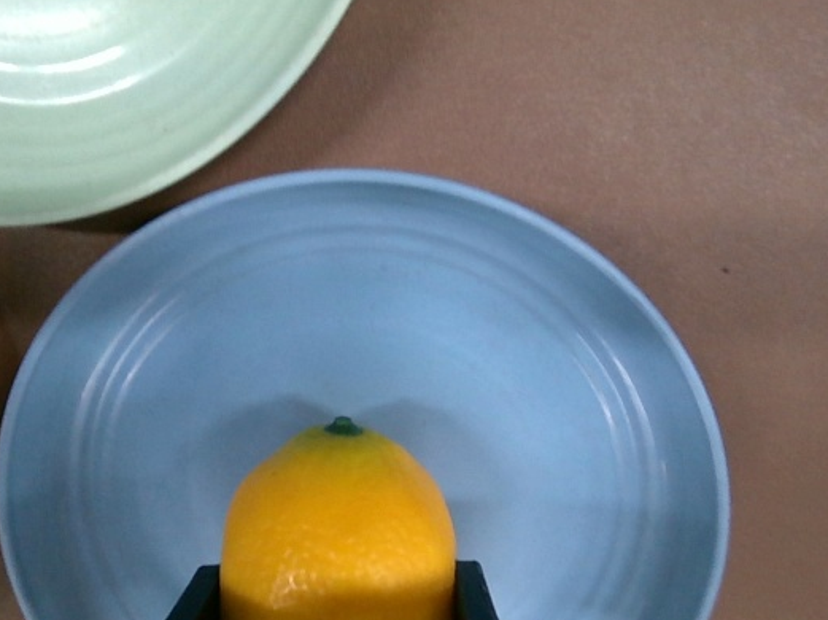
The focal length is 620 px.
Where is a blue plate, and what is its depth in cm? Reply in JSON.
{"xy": [550, 382], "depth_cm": 16.6}
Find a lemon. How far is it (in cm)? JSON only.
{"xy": [339, 584], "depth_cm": 12.8}
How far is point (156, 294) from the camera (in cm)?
16.0
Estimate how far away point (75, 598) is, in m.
0.18
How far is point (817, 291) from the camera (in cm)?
16.6
